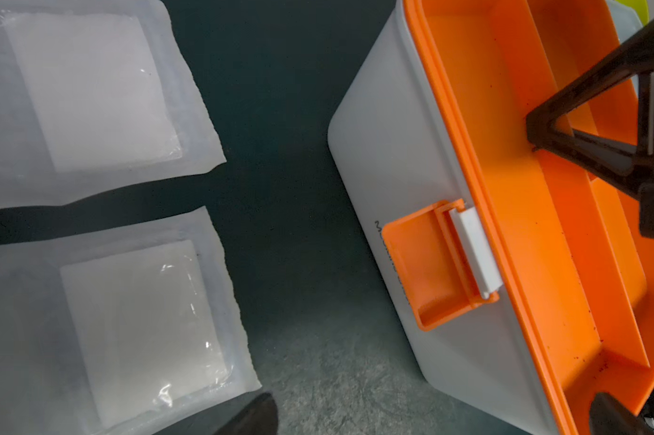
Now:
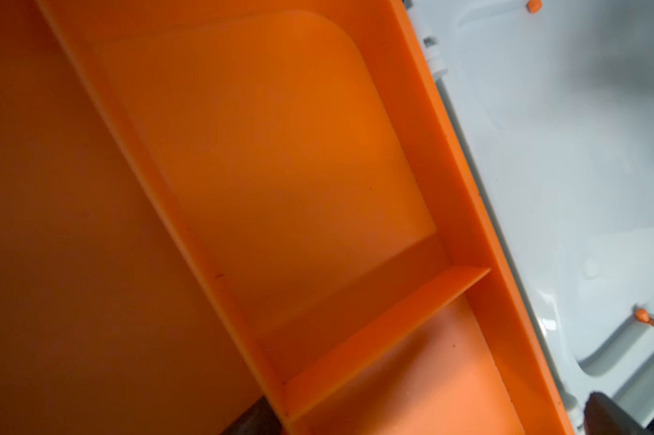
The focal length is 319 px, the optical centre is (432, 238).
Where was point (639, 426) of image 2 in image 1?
on the gripper
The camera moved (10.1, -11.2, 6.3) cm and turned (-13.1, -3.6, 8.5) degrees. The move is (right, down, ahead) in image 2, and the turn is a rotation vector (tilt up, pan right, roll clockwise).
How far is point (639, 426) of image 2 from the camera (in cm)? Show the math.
In image 1: it moves with the camera, so can't triangulate
Depth ≈ 7.9 cm
